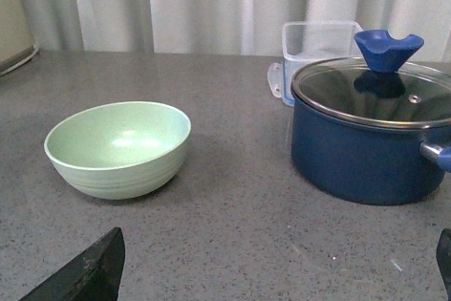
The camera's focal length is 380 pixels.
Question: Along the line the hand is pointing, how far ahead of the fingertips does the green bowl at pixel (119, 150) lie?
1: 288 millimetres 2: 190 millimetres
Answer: 1

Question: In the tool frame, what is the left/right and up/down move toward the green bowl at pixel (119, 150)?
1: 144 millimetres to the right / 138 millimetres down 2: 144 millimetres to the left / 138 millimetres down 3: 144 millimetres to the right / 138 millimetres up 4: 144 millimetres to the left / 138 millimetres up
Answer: 2

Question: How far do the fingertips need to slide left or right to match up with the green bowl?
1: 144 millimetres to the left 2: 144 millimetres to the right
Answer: 1

